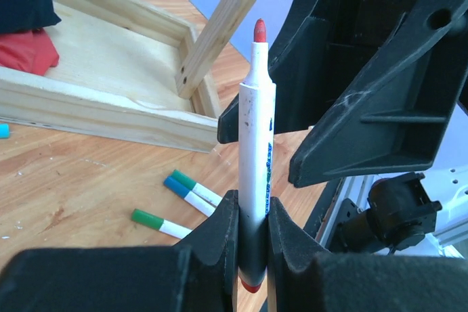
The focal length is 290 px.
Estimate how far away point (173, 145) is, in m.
0.370
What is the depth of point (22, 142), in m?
0.268
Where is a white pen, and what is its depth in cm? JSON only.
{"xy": [258, 86], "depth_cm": 9.2}
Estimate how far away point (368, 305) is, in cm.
3.1
